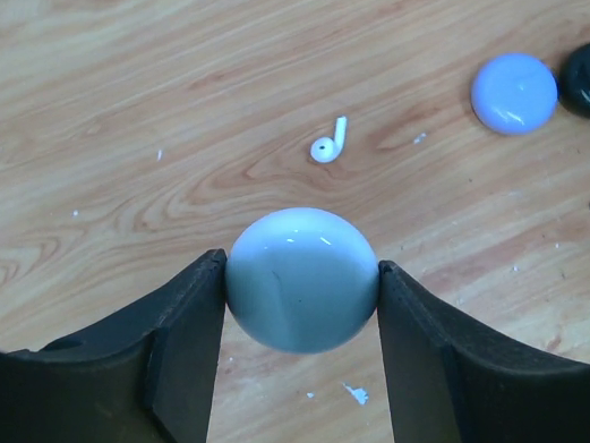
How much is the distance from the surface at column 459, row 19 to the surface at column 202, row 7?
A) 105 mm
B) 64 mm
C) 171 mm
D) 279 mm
C) 171 mm

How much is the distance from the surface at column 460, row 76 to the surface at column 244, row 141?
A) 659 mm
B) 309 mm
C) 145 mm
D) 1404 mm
C) 145 mm

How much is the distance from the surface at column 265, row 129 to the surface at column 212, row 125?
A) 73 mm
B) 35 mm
B) 35 mm

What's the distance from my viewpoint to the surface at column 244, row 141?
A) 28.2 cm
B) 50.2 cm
A) 28.2 cm

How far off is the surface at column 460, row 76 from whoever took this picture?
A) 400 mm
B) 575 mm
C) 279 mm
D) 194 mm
C) 279 mm

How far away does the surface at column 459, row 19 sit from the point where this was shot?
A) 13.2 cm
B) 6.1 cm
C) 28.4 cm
C) 28.4 cm

